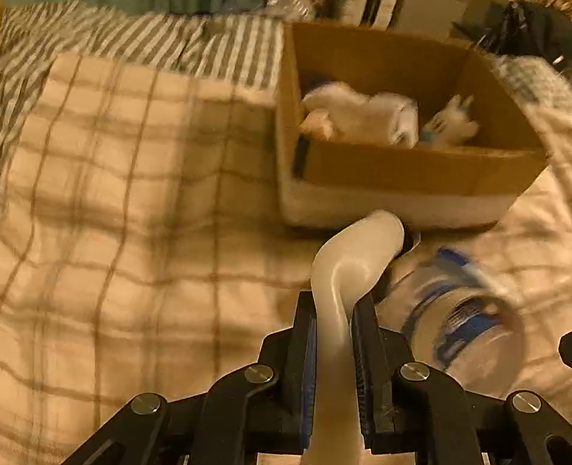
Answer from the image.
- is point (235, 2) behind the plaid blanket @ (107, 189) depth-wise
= yes
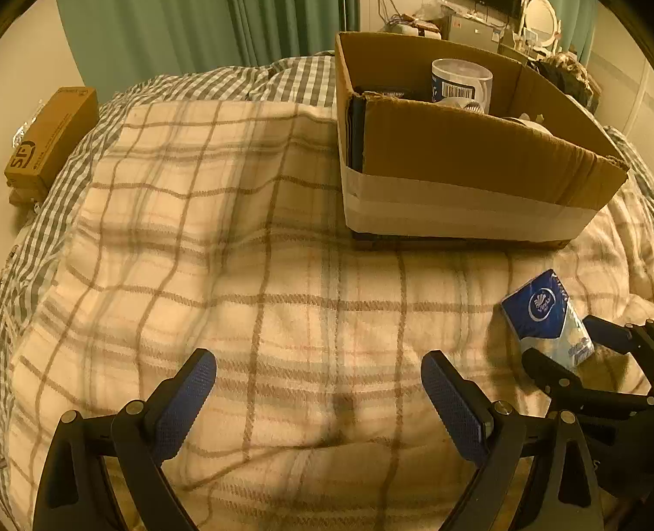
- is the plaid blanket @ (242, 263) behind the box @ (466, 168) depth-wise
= yes
